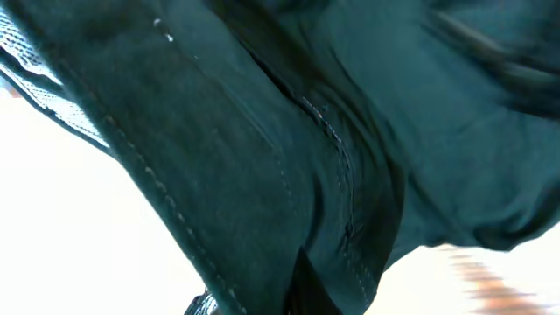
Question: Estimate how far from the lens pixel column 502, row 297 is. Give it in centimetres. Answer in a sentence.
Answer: From the viewpoint of this photo, pixel column 502, row 297 is 31.5 centimetres away.

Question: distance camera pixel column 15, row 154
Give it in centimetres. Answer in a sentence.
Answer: The camera sees pixel column 15, row 154 at a depth of 25.8 centimetres.

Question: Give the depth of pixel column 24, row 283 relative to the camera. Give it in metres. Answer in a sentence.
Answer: The z-distance from the camera to pixel column 24, row 283 is 0.284 metres.

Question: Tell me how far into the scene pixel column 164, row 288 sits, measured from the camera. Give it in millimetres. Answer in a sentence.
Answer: Relative to the camera, pixel column 164, row 288 sits at a depth of 292 millimetres.

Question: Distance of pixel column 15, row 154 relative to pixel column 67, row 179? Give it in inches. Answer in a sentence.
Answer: The straight-line distance between pixel column 67, row 179 and pixel column 15, row 154 is 1.9 inches.

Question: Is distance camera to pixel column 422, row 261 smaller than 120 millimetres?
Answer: Nope.

